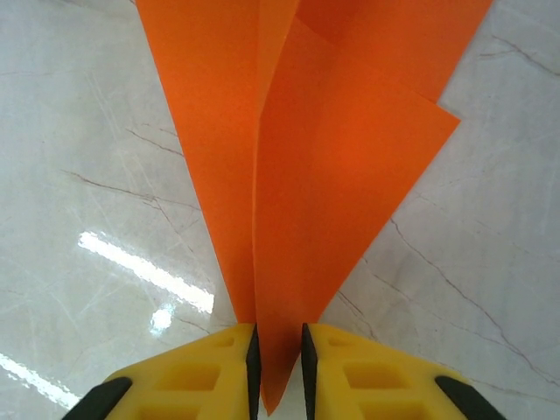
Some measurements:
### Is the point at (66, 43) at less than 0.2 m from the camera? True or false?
True

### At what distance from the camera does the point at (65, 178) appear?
0.100 m

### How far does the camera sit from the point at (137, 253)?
0.100 m

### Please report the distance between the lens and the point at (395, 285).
0.093 m

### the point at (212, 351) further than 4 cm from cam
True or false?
True

